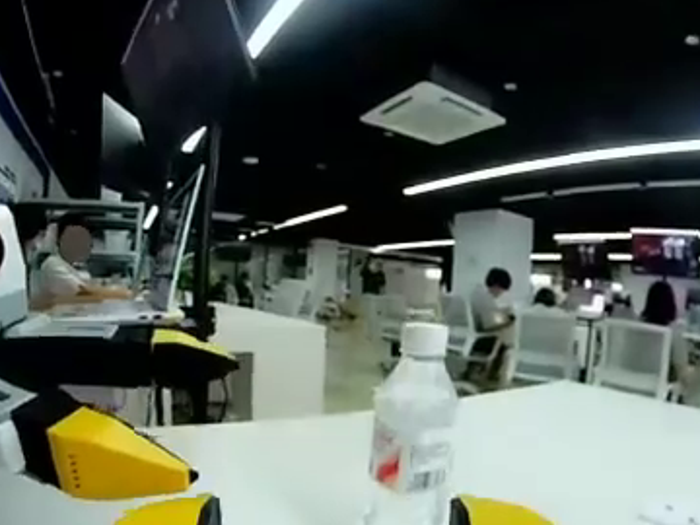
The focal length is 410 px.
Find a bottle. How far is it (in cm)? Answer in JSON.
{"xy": [417, 399], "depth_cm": 27.0}
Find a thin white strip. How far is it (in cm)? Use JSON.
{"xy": [646, 146], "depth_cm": 256.7}
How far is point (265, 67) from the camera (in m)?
2.895
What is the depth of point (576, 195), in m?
4.214
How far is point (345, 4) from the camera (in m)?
2.087
